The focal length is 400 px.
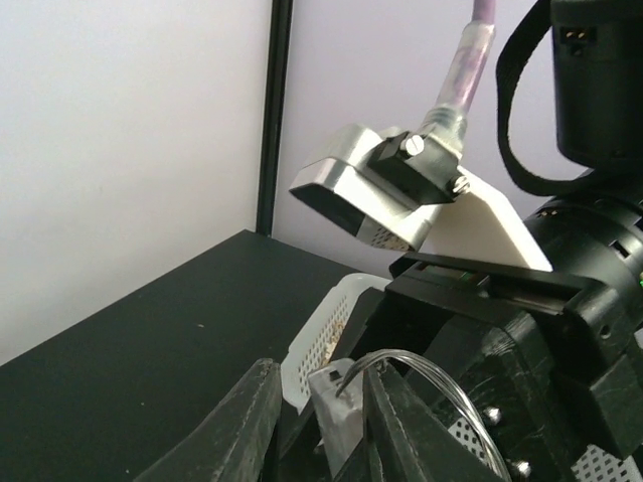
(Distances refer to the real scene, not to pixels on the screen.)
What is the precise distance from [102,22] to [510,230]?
523 mm

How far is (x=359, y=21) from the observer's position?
70.1cm

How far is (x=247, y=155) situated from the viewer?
0.80 m

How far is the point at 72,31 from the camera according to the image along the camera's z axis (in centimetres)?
43.2

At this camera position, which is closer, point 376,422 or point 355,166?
point 376,422

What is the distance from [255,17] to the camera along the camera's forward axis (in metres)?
0.69

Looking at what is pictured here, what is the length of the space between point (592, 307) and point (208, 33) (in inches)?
25.91

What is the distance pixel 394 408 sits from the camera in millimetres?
67

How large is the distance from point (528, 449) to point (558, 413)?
0.043 feet

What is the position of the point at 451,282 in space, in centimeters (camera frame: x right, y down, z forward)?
(4.5, 1.4, 13.7)

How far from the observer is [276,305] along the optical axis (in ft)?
2.17

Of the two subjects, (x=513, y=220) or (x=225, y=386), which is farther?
(x=225, y=386)

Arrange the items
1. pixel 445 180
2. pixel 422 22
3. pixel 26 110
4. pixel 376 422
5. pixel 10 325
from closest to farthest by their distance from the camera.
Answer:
1. pixel 376 422
2. pixel 445 180
3. pixel 26 110
4. pixel 10 325
5. pixel 422 22

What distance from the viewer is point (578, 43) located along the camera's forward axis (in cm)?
12.5

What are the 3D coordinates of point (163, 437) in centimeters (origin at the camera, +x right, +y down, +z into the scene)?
(-17.2, 21.4, 42.5)

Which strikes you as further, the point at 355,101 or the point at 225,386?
the point at 355,101

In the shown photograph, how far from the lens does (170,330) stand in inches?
22.55

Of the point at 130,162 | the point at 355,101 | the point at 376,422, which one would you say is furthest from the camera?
the point at 355,101

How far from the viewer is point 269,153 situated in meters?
0.85

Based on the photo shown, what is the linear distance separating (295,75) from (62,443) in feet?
2.28

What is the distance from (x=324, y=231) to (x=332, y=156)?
77.2 cm

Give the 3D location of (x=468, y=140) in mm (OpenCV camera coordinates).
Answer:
(259, -178, 695)

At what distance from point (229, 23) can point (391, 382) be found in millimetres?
703
